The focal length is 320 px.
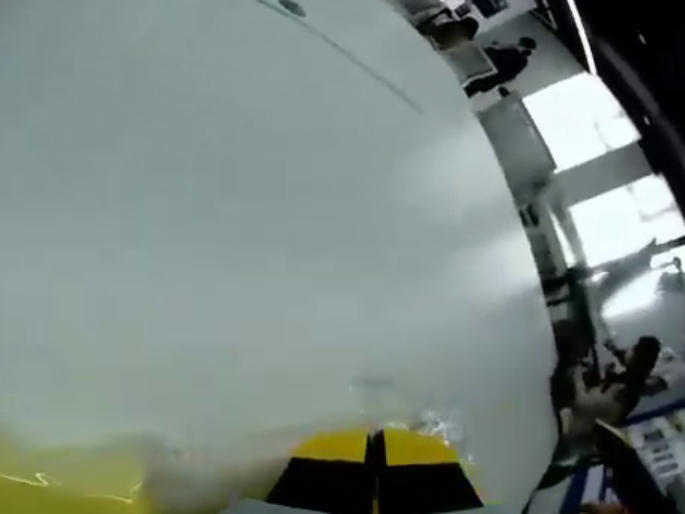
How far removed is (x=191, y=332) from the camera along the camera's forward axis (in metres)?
0.120

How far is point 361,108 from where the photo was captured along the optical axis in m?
0.299

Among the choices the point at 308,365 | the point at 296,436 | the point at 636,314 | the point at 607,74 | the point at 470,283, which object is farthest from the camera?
the point at 607,74

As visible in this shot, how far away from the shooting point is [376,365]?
0.187 metres

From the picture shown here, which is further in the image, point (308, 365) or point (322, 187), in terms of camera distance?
point (322, 187)

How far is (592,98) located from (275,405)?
5841mm

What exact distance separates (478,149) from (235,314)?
665 mm

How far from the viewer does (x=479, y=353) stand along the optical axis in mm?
292

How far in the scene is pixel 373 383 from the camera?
0.590ft

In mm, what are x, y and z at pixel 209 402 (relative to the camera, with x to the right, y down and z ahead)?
(-56, 58, 113)

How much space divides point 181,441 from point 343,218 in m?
0.165

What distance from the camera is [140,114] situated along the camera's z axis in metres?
0.131

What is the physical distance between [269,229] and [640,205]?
5.156m

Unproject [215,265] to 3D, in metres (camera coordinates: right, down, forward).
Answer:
(-0.059, 0.003, 0.140)

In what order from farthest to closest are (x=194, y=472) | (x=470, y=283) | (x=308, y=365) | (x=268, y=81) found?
1. (x=470, y=283)
2. (x=268, y=81)
3. (x=308, y=365)
4. (x=194, y=472)

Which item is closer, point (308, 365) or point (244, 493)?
point (244, 493)

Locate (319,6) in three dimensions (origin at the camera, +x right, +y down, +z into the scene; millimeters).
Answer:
(-44, -352, 345)

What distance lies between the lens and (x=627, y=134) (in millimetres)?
3105

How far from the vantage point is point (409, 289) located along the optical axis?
0.789 feet

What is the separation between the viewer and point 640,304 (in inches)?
106.06

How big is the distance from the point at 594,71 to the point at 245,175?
6066 millimetres

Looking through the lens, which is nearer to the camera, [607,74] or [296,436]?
[296,436]

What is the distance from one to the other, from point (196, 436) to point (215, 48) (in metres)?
0.239
